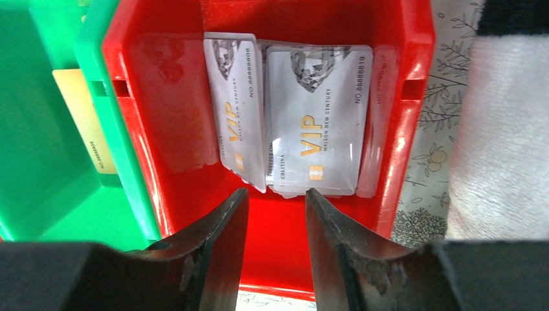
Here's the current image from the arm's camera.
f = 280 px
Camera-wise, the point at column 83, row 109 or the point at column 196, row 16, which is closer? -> point at column 196, row 16
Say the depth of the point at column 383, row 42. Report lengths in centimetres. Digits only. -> 11.7
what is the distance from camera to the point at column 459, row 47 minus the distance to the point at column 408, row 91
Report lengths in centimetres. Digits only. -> 5.9
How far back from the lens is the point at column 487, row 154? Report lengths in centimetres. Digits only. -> 9.4
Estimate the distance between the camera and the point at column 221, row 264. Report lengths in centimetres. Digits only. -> 8.1
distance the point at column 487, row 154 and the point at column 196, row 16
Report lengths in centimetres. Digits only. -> 15.1
